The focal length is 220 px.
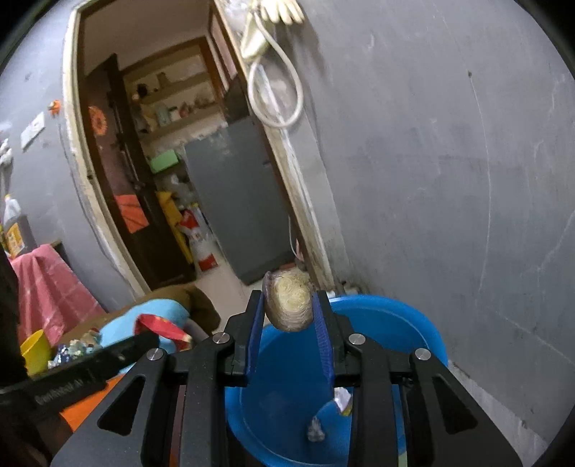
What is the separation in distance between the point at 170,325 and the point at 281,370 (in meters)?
0.25

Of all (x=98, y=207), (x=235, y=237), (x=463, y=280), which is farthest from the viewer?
(x=235, y=237)

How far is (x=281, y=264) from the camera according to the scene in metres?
1.27

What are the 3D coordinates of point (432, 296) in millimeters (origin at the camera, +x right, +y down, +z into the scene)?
(390, 152, 477)

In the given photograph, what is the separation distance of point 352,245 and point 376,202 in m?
0.28

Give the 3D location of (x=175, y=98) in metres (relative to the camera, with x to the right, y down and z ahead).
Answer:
(-0.997, -1.282, 1.525)

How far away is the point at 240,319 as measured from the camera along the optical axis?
0.296 ft

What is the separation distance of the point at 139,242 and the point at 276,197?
41.11 inches

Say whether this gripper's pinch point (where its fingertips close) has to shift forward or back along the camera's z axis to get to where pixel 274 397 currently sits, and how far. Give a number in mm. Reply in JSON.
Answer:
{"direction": "forward", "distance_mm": 161}

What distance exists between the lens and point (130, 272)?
2.161ft

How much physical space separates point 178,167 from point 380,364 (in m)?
1.83

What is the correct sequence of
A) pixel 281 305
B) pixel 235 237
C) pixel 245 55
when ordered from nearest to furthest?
pixel 281 305
pixel 245 55
pixel 235 237

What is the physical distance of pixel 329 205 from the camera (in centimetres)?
82.1

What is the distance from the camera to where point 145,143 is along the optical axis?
152.9cm

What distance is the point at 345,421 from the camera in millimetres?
325

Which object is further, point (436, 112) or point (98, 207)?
point (98, 207)

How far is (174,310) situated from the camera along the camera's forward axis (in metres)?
0.27

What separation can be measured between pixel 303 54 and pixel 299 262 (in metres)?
1.01

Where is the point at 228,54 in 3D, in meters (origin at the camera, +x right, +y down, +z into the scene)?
(-0.430, -1.397, 1.183)

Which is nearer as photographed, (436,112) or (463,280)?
(436,112)

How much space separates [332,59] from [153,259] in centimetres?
158.9

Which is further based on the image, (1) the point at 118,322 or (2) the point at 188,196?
(2) the point at 188,196

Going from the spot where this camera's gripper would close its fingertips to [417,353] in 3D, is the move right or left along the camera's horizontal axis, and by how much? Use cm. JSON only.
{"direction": "right", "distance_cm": 4.7}

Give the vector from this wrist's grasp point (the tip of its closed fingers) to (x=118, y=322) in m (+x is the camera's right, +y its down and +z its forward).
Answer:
(-0.265, 0.094, 0.129)

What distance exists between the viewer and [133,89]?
4.331ft

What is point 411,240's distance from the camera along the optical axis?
49.4 cm

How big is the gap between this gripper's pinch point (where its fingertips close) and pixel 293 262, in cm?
116.6
